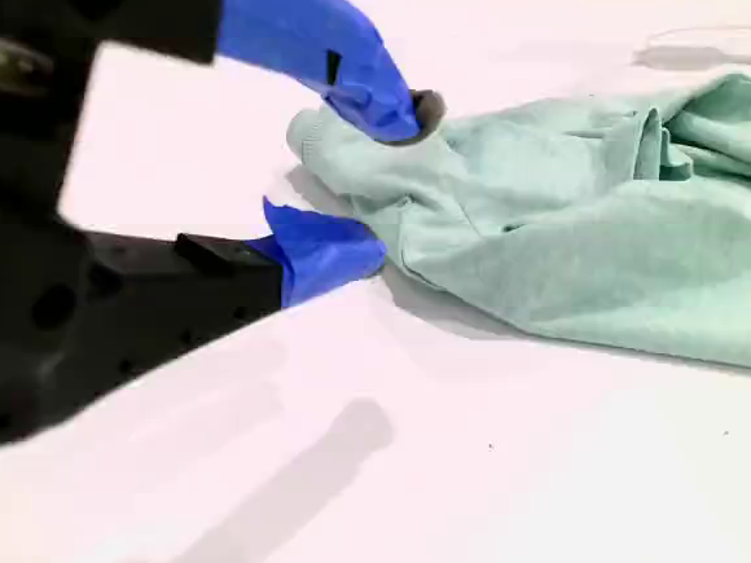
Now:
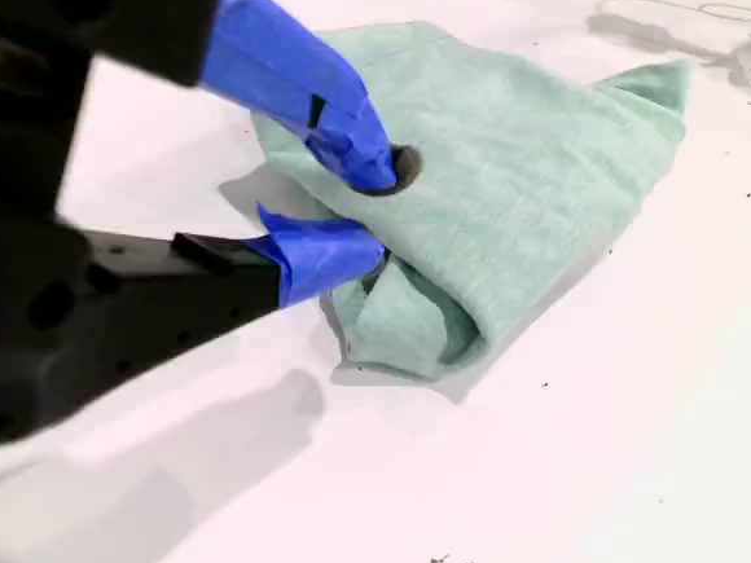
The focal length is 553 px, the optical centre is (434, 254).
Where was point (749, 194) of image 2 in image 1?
out of view
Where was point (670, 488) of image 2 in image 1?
out of view
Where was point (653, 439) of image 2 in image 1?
out of view
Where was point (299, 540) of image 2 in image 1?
out of view
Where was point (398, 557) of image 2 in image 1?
out of view
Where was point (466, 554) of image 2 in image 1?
out of view
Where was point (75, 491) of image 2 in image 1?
out of view
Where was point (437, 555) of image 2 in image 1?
out of view
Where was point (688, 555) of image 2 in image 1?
out of view
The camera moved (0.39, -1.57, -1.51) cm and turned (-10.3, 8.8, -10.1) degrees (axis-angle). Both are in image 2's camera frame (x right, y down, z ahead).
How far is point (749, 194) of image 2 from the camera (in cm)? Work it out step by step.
Same point in image 1: out of view, so can't triangulate
Depth ≈ 23.7 cm
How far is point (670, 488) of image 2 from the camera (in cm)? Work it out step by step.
Same point in image 1: out of view, so can't triangulate
Depth ≈ 13.6 cm
